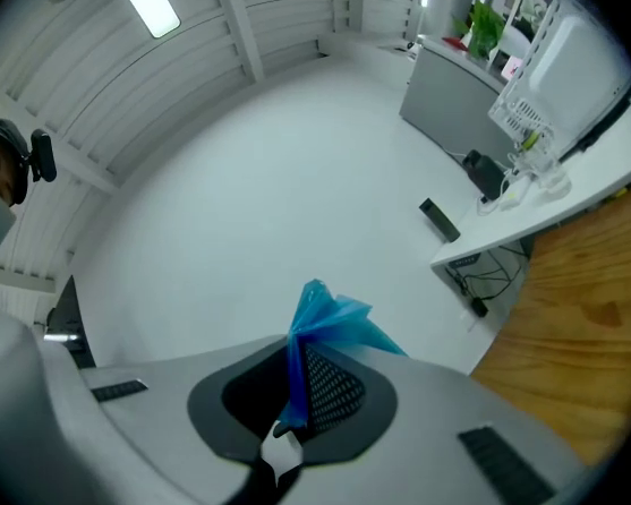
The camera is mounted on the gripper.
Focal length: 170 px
What's the camera depth reading for the spot at <184, 160>? Use inches. Answer in a sentence.
The spot at <184, 160> appears at a camera distance of 36.1 inches.

What's the camera depth reading for the spot at <177, 337>? Use inches. Answer in a sentence.
The spot at <177, 337> appears at a camera distance of 26.2 inches.

What's the camera depth reading for the spot at <152, 344>? Use inches. Answer in a sentence.
The spot at <152, 344> appears at a camera distance of 25.5 inches.

What's the camera depth reading for the spot at <256, 273>? Use inches. Answer in a sentence.
The spot at <256, 273> appears at a camera distance of 29.0 inches.

What's the camera depth reading for the spot at <426, 277>? Use inches. Answer in a sentence.
The spot at <426, 277> appears at a camera distance of 28.2 inches.

